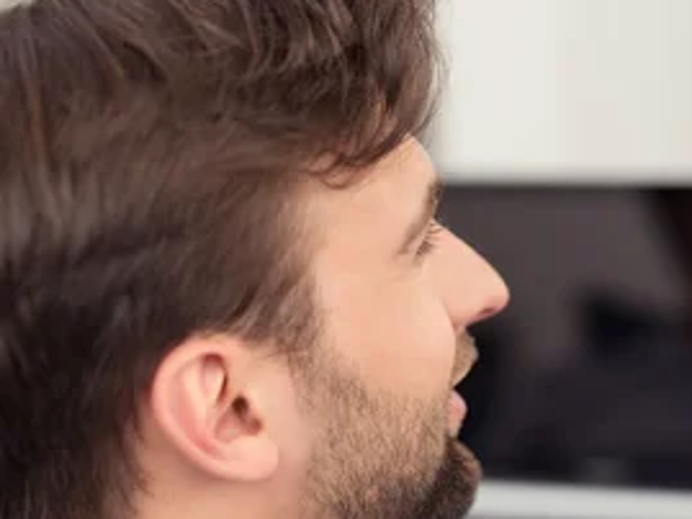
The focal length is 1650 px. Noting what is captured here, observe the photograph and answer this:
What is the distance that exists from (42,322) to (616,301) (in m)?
1.05

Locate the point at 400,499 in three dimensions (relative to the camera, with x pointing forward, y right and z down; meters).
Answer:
(0.83, 0.03, 0.12)

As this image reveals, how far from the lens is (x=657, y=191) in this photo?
5.47ft

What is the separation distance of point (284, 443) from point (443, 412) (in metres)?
0.10

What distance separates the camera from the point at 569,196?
5.59ft

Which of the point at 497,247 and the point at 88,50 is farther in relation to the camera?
the point at 497,247

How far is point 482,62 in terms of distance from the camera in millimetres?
4544

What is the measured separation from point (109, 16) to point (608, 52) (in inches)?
175

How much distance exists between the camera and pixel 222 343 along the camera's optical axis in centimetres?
75

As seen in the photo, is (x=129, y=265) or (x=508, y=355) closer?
(x=129, y=265)

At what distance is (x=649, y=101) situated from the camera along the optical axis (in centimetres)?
511

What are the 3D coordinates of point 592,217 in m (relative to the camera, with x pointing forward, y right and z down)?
(1.69, 0.25, -0.04)

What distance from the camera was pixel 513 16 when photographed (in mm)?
4701

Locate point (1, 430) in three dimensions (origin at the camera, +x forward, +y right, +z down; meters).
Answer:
(0.78, -0.16, 0.08)

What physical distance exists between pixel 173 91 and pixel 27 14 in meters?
0.09

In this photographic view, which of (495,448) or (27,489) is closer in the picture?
(27,489)

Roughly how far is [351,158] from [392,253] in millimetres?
55

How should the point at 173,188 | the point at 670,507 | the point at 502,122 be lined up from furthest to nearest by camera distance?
the point at 502,122, the point at 670,507, the point at 173,188

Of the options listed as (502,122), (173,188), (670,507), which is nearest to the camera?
(173,188)

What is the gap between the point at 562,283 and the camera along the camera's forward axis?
1716mm

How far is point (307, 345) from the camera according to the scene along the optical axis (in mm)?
775

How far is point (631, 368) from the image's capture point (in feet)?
5.54

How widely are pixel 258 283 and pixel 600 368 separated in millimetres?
1008
